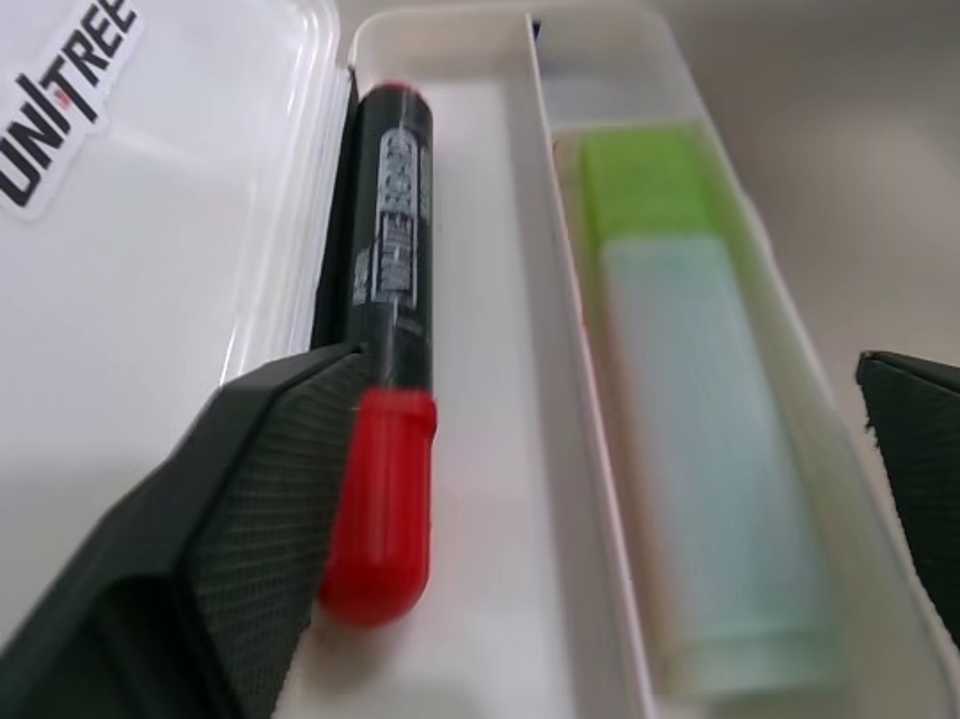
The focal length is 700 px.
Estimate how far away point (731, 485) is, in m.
0.114
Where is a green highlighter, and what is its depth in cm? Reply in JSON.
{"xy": [739, 600], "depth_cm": 10.3}
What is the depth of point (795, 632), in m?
0.100
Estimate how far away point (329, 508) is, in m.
0.087
